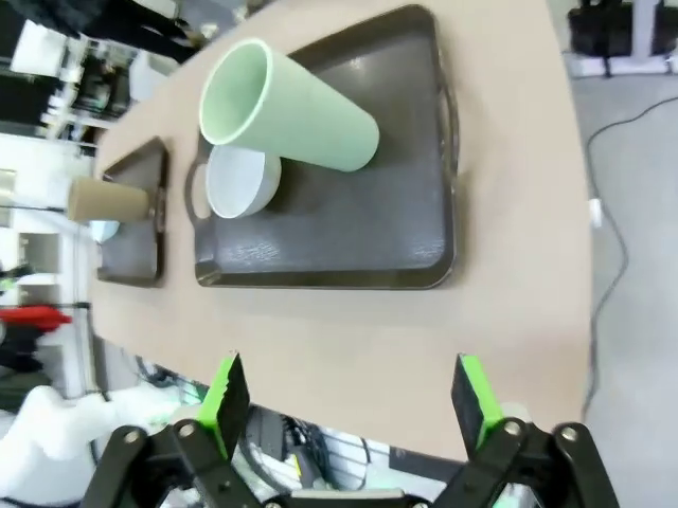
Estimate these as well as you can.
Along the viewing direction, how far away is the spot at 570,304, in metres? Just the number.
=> 0.264
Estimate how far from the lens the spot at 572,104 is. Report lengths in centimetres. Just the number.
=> 26.0
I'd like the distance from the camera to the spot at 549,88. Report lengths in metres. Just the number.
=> 0.271
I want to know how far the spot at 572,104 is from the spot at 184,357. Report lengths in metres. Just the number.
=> 0.651
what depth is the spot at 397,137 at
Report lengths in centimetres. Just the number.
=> 35.9
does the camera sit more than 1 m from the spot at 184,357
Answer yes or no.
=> no
